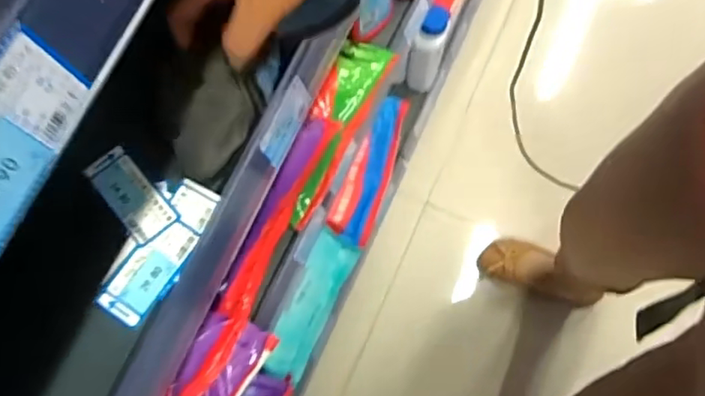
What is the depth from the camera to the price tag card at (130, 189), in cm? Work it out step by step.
Edges: (101, 156), (158, 234)
Actual size parallel to the image plane ≈ 7.6 cm
Size in the image = √((158 − 101)² + (234 − 156)²) = 97 px
Focal length ≈ 600 px
Distance from the camera = focal length × actual size ÷ size in the image = 600 × 7.6 ÷ 97 = 47.0 cm
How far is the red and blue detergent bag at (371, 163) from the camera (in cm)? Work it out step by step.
Edges: (396, 96), (344, 242)
Actual size parallel to the image plane ≈ 29.3 cm
Size in the image = √((396 − 344)² + (242 − 96)²) = 155 px
Distance from the camera = focal length × actual size ÷ size in the image = 600 × 29.3 ÷ 155 = 113.4 cm
